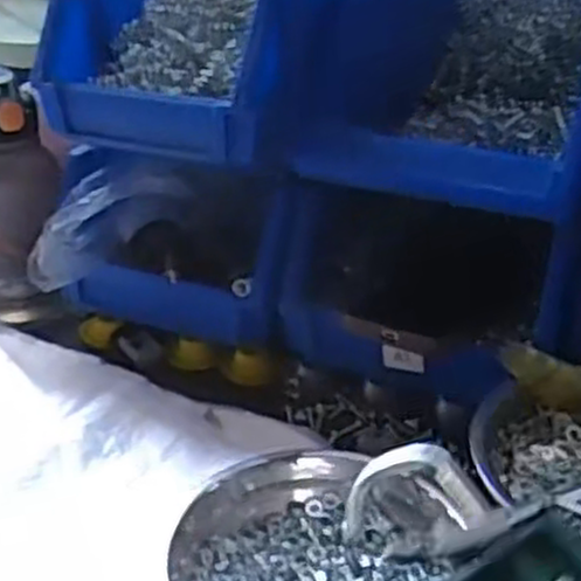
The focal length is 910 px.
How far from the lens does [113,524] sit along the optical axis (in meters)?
0.58

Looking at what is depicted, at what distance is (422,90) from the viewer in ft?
2.58

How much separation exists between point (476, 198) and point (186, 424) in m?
0.26

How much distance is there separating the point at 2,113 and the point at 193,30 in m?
0.16

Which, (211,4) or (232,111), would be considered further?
(211,4)

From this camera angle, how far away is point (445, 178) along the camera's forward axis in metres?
0.62

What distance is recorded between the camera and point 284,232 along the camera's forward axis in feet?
2.22

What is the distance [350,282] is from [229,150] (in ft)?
0.59

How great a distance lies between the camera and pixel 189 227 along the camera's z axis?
75.5cm

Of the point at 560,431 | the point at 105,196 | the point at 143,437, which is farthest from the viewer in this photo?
the point at 105,196

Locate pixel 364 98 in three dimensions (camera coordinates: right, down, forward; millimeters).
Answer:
(57, -149, 700)

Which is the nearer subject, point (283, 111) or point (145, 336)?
point (283, 111)

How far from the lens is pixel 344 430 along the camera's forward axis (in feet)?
2.17

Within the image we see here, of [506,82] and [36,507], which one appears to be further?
[506,82]

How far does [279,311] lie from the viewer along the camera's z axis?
68.5 cm

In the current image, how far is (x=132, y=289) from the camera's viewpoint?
0.74 m

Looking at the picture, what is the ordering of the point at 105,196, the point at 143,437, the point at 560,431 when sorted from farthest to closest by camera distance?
1. the point at 105,196
2. the point at 143,437
3. the point at 560,431

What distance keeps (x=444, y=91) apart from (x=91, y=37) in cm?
30.3

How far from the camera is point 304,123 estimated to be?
65.4 centimetres

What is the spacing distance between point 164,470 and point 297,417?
0.362 feet

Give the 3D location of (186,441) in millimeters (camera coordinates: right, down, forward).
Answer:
(-73, 106, 644)

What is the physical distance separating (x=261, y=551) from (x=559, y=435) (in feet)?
0.66

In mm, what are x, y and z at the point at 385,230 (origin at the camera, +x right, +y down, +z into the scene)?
(76, -48, 727)
